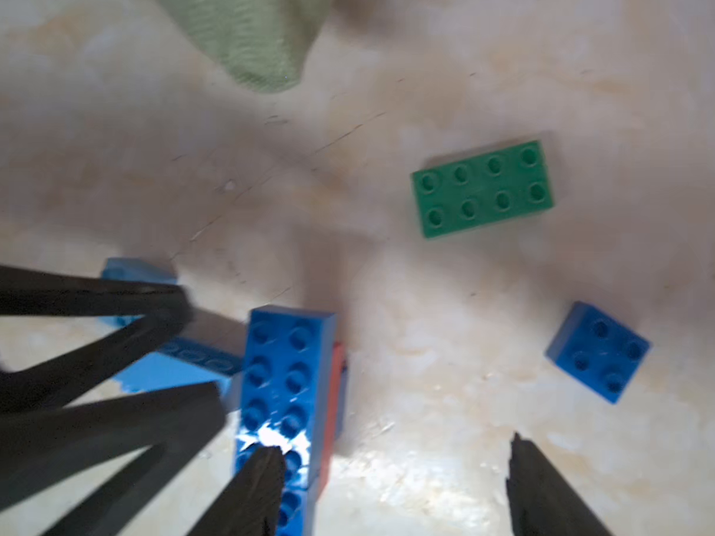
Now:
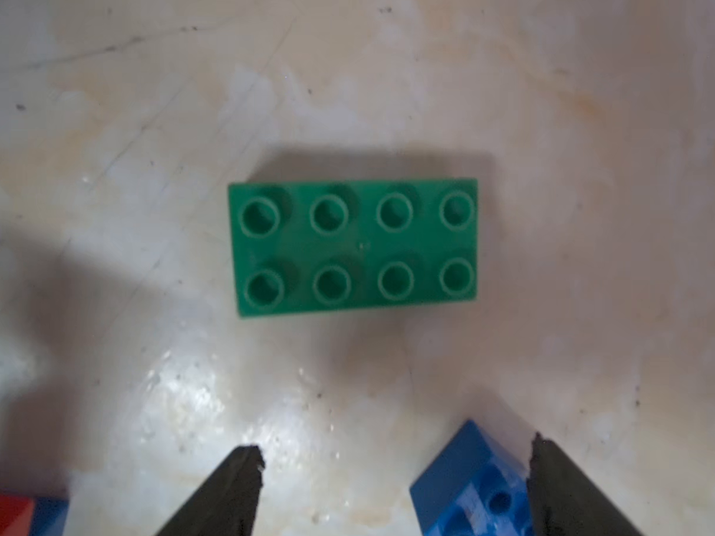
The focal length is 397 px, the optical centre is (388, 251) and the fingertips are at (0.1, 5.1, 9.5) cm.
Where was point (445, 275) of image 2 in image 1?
[530, 192]
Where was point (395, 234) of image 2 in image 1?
[497, 176]
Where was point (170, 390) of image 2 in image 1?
[391, 298]
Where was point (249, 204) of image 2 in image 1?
[422, 177]
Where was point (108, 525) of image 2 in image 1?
[368, 383]
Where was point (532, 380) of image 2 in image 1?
[619, 268]
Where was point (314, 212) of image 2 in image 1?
[454, 174]
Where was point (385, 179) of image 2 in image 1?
[486, 153]
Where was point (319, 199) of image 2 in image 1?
[455, 167]
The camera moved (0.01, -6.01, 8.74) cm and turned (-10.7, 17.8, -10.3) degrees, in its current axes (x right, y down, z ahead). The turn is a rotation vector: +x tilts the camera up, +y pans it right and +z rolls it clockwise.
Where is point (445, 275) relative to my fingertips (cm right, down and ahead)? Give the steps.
Same point in image 1: (530, 192)
Lens distortion: small
With the camera's turn undone = (530, 192) rotated by (10.7, -17.8, 10.3) degrees = (419, 135)
Shift in y = 135 − 275 = -140 px
Pixels from centre = 135 − 251 = -116 px
Depth = (focal length × move down − pixels from centre × move ahead) ÷ shift = (397 × (-6.01) − (-116) × 8.74) ÷ (-140) = (-2385.97 − (-1013.84)) ÷ (-140) = -1372.13 ÷ (-140) = 9.8 cm
Right of the camera = (x − centre x) × depth ÷ focal length = (445 − 388) × 9.8 ÷ 397 = 1.4 cm
Down from the camera = (y − centre y) × depth ÷ focal length = (275 − 251) × 9.8 ÷ 397 = 0.6 cm
Offset = (right, down, depth) − fingertips = (1.4, 0.6, 9.8) − (0.1, 5.1, 9.5) = (1.3, -4.5, 0.3) cm
Between the fingers? no
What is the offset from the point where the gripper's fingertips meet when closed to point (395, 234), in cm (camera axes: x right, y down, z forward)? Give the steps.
Same point in image 1: (497, 176)
Lens distortion: small
With the camera's turn undone = (497, 176) rotated by (10.7, -17.8, 10.3) degrees = (392, 110)
Shift in y = 110 − 234 = -124 px
Pixels from centre = 110 − 251 = -141 px
Depth = (focal length × move down − pixels from centre × move ahead) ÷ shift = (397 × (-6.01) − (-141) × 8.74) ÷ (-124) = (-2385.97 − (-1232.34)) ÷ (-124) = -1153.63 ÷ (-124) = 9.3 cm
Right of the camera = (x − centre x) × depth ÷ focal length = (395 − 388) × 9.3 ÷ 397 = 0.2 cm
Down from the camera = (y − centre y) × depth ÷ focal length = (234 − 251) × 9.3 ÷ 397 = -0.4 cm
Offset = (right, down, depth) − fingertips = (0.2, -0.4, 9.3) − (0.1, 5.1, 9.5) = (0.1, -5.5, -0.2) cm
Between the fingers? no
